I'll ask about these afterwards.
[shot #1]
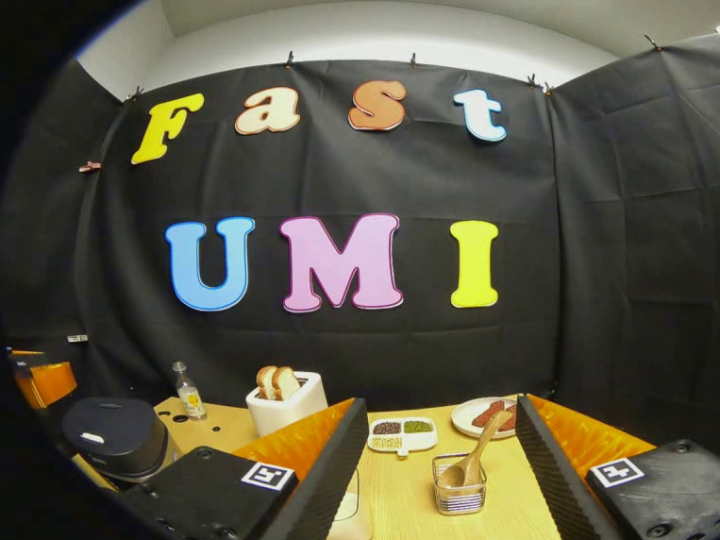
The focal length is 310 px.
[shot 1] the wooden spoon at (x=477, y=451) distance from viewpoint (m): 0.370
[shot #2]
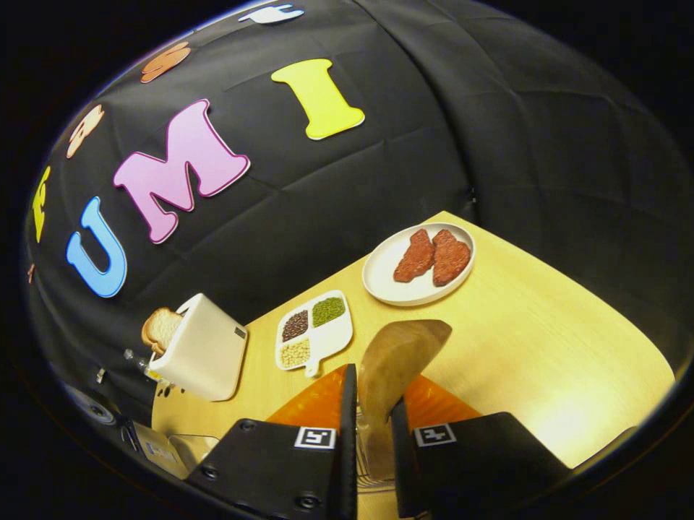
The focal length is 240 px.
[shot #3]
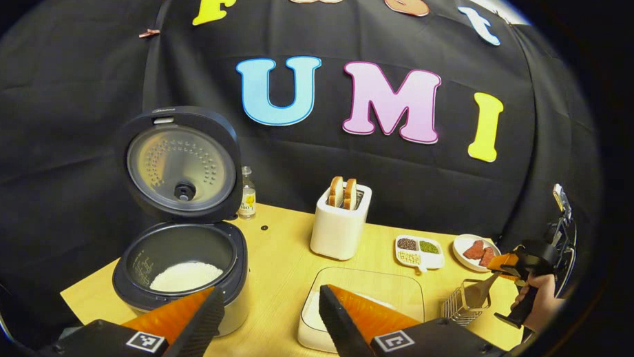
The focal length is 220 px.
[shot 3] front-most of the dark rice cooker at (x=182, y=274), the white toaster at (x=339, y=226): dark rice cooker
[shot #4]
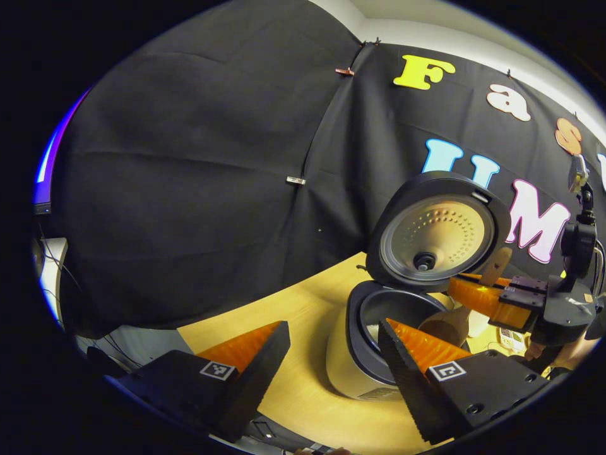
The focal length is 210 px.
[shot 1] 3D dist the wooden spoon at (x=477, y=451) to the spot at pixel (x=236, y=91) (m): 1.446
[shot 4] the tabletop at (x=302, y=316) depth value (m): 0.390
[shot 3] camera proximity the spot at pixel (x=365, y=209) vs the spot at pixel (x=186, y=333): spot at pixel (x=186, y=333)
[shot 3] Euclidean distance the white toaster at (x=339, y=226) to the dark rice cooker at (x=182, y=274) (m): 0.370
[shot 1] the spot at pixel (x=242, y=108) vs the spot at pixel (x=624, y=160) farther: spot at pixel (x=242, y=108)
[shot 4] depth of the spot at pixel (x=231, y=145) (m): 0.636
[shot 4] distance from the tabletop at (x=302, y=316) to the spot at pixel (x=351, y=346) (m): 0.198
